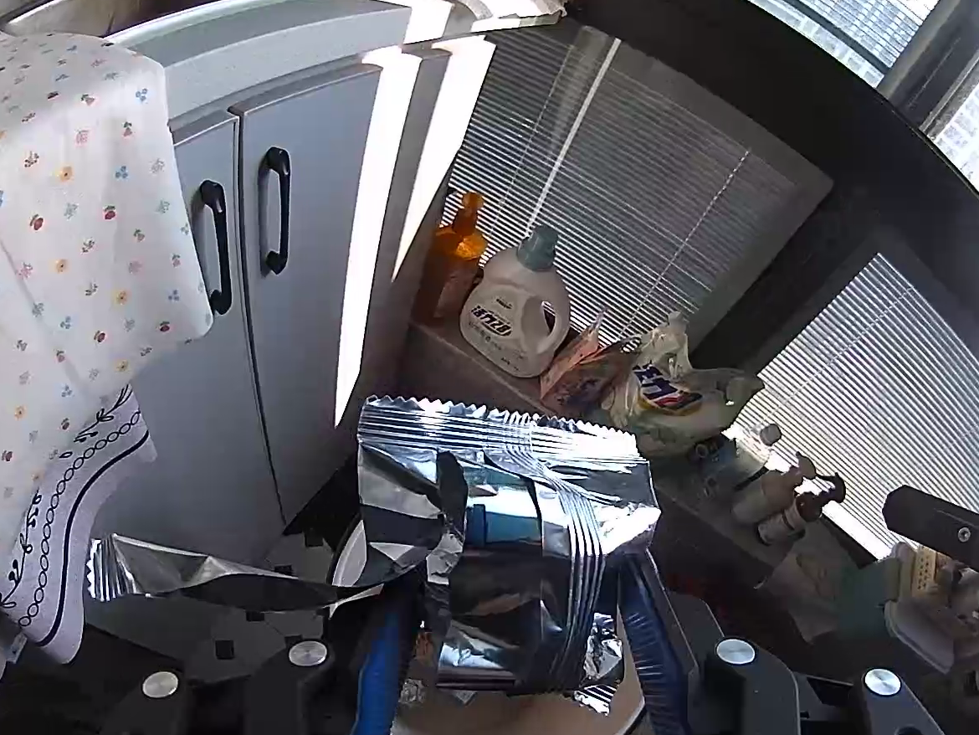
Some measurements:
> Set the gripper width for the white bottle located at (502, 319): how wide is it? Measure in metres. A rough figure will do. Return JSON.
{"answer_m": 0.15}
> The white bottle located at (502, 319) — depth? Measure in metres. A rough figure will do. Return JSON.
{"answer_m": 0.78}
